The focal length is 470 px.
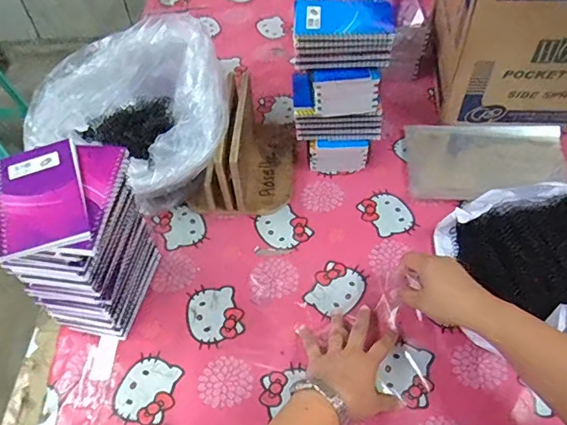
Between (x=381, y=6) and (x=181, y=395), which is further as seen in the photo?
(x=381, y=6)

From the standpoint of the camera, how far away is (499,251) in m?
0.643

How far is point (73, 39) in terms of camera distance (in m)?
1.952

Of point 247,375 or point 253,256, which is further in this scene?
point 253,256

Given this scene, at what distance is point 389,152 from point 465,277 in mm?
320

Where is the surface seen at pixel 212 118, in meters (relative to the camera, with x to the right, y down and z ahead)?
(-0.097, -0.130, 0.654)

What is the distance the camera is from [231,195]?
0.693m

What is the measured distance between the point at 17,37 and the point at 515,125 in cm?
193.3

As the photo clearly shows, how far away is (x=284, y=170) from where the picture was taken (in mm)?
768

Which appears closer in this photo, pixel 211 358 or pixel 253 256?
pixel 211 358

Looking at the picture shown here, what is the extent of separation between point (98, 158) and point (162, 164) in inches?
6.61

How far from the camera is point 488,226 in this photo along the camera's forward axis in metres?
0.664

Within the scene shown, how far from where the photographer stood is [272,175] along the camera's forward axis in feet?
2.513

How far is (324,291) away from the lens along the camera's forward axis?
65.8cm

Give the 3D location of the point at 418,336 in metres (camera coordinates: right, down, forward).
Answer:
(0.177, 0.163, 0.610)

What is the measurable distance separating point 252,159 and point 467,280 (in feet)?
1.298

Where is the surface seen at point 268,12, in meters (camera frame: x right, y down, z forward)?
(-0.032, -0.442, 1.042)

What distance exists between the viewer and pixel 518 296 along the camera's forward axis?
2.038 feet

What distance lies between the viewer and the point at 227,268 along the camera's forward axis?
2.232ft

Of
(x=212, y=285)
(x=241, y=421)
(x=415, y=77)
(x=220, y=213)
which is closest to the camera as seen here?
(x=241, y=421)

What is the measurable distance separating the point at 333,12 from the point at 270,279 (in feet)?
1.250

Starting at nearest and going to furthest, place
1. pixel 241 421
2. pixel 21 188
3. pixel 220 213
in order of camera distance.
pixel 21 188, pixel 241 421, pixel 220 213

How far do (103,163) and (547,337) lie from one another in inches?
19.42
